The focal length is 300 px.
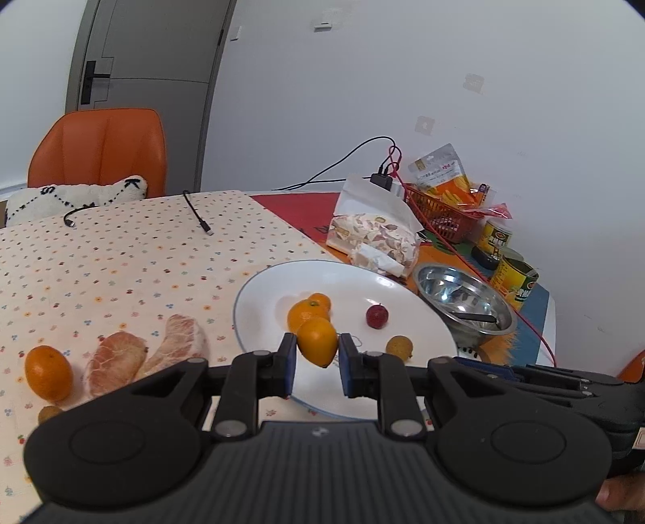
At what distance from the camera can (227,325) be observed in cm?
27.2

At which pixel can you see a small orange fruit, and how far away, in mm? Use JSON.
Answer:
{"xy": [317, 341], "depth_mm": 148}

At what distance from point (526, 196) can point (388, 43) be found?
643mm

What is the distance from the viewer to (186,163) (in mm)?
1640

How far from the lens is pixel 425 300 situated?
0.315 m

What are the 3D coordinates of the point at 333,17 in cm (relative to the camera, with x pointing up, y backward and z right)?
(97.3, -85.1, 5.4)

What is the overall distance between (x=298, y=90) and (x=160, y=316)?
111.2 centimetres

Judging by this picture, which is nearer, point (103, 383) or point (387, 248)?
point (103, 383)

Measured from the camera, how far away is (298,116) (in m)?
1.093

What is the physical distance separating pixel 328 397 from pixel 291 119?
3.802ft

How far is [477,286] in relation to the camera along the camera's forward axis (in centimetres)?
37.9

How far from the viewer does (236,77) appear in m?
1.323

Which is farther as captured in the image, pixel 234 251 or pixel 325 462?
pixel 234 251

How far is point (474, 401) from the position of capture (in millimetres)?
65

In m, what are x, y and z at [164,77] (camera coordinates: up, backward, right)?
(1.051, -1.235, -0.853)

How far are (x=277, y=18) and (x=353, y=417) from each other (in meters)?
1.556

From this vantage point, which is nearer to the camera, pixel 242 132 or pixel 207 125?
pixel 242 132

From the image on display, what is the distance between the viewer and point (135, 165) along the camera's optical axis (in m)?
0.714
